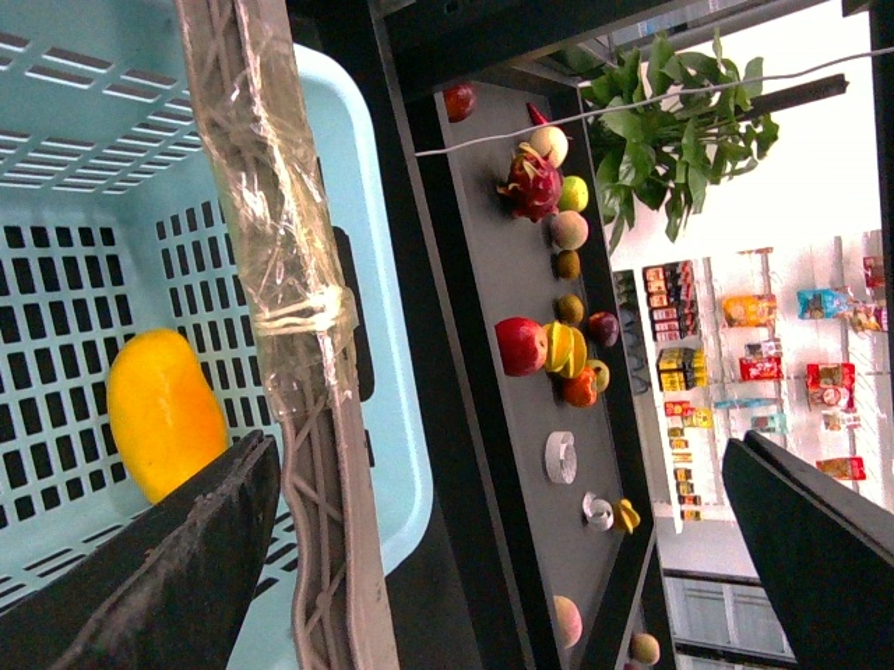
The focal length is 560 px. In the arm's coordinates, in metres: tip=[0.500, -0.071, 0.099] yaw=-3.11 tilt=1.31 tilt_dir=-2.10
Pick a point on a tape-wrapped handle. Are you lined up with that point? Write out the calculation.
Tape-wrapped handle: at (278, 278)
Going straight down, the gripper lands at: (370, 472)
Offset right in the picture ≈ -0.031 m
Offset up in the picture ≈ 0.029 m
Picture right, in the arm's axes = (cos(yaw), sin(yaw)) = (cos(-3.11), sin(-3.11)) = (-1.000, -0.032)
Picture up, in the arm's axes = (-sin(yaw), cos(yaw)) = (0.032, -1.000)
Move = offset right × picture right + offset up × picture up = -0.031 × (-1.000, -0.032) + 0.029 × (0.032, -1.000) = (0.032, -0.028) m
New position = tip + move = (0.500, -0.071) + (0.032, -0.028) = (0.532, -0.099) m
Distance to move = √(0.032² + (-0.028)²) = 0.043 m
Lined up (within 0.02 m)? 0.043 ≥ 0.02, so no
